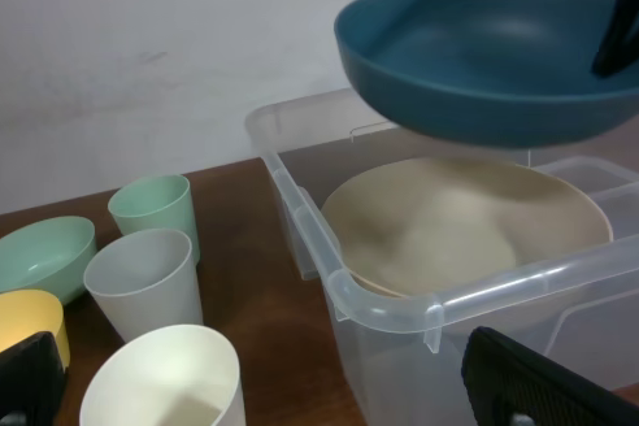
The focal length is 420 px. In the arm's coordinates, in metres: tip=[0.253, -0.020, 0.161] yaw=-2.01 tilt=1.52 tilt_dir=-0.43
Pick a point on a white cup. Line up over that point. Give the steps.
White cup: at (140, 274)
Spot straight below the gripper: below the picture
Error right in the picture ≈ -0.120 m
Error up in the picture ≈ 0.196 m
Picture right, in the arm's axes = (cos(yaw), sin(yaw)) = (cos(-2.01), sin(-2.01)) = (-0.425, -0.905)
Picture up, in the arm's axes = (-sin(yaw), cos(yaw)) = (0.905, -0.425)
Move = error right · picture right + error up · picture up = -0.120 · (-0.425, -0.905) + 0.196 · (0.905, -0.425) = (0.228, 0.025) m
New position = tip + move = (0.253, -0.020) + (0.228, 0.025) = (0.481, 0.005) m
Length of the move = √(0.228² + 0.025²) = 0.229 m
Lined up before the move (within 0.02 m)? 0.229 ≥ 0.02, so no
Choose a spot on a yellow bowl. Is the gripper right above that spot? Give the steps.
Yellow bowl: at (8, 317)
Spot straight below the gripper: below the picture
Error right in the picture ≈ -0.235 m
Error up in the picture ≈ 0.185 m
Picture right, in the arm's axes = (cos(yaw), sin(yaw)) = (cos(-2.01), sin(-2.01)) = (-0.425, -0.905)
Picture up, in the arm's axes = (-sin(yaw), cos(yaw)) = (0.905, -0.425)
Move = error right · picture right + error up · picture up = -0.235 · (-0.425, -0.905) + 0.185 · (0.905, -0.425) = (0.267, 0.134) m
New position = tip + move = (0.253, -0.020) + (0.267, 0.134) = (0.520, 0.114) m
Length of the move = √(0.267² + 0.134²) = 0.299 m
Lined up (within 0.02 m)? 0.299 ≥ 0.02, so no
